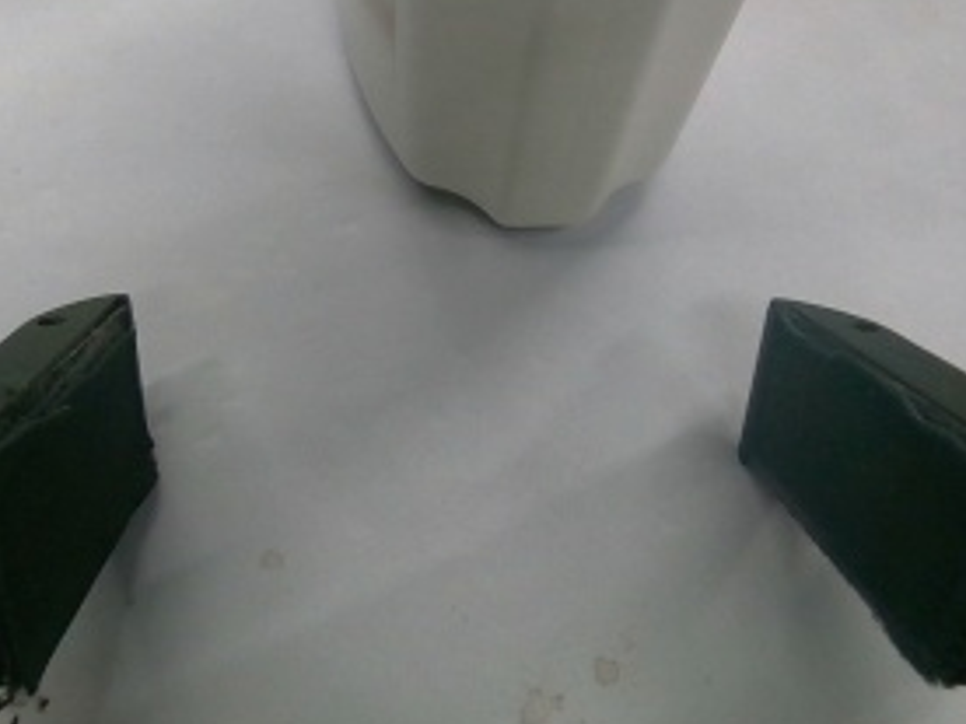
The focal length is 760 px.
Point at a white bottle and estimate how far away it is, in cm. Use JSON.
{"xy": [537, 40], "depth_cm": 8.8}
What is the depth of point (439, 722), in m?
0.090
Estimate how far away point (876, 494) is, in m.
0.074
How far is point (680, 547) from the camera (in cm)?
9.9
